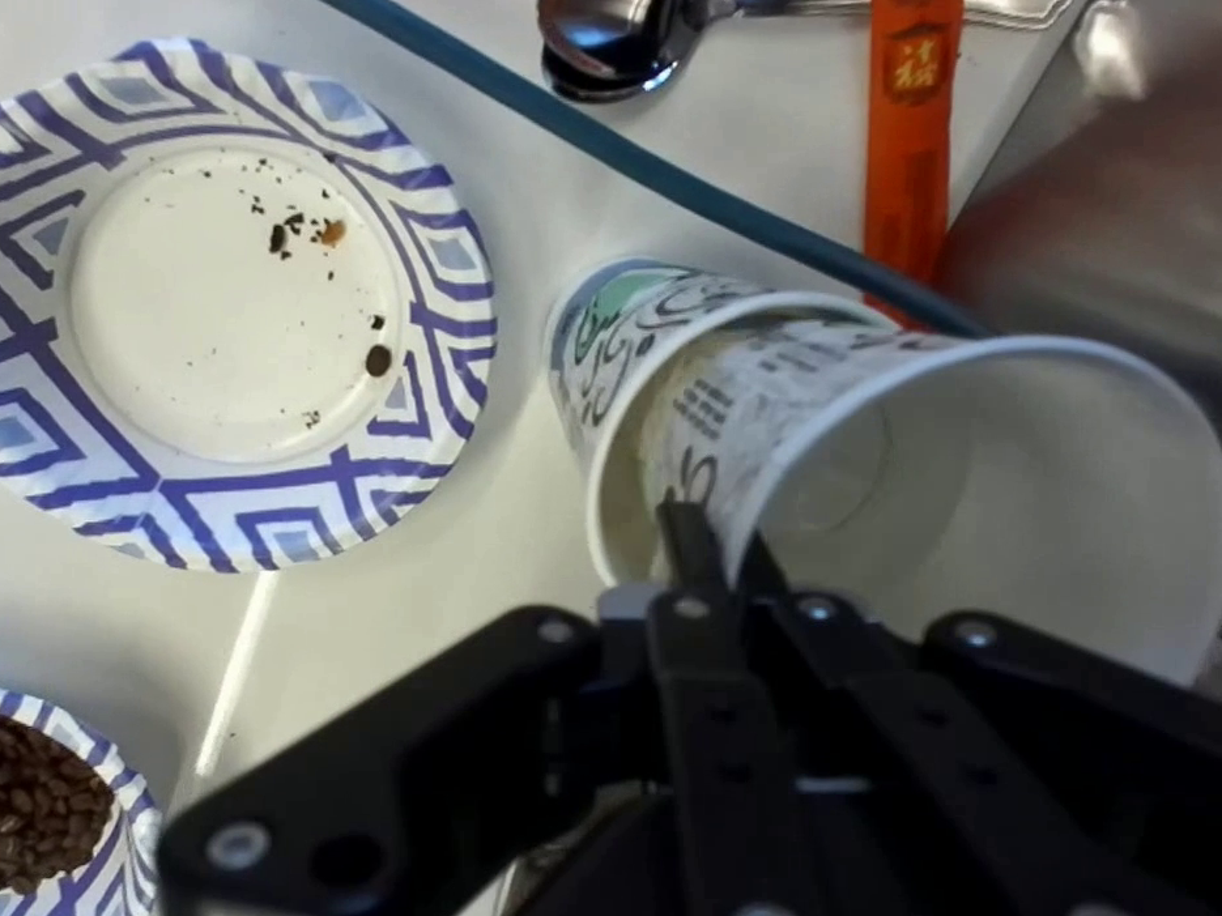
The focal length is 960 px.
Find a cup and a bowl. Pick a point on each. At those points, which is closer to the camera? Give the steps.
Cup: pixel (961, 474), depth ≈ 22.9 cm
Bowl: pixel (205, 278), depth ≈ 29.0 cm
Compare the depths: 22.9 < 29.0
Closer: cup
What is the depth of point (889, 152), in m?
0.305
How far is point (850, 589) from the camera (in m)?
0.233
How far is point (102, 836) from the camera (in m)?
0.372
